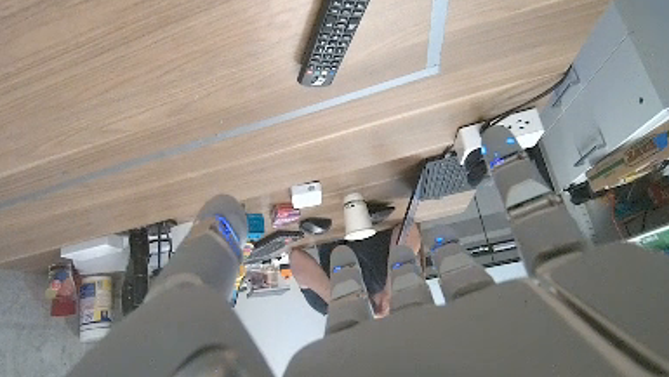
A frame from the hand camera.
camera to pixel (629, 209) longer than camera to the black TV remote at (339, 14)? yes
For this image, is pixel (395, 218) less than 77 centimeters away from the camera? no
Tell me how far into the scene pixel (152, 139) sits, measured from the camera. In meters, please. 0.58 meters
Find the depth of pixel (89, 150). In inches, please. 22 inches
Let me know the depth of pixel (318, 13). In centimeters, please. 43 centimeters
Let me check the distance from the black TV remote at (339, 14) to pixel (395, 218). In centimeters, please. 106 centimeters
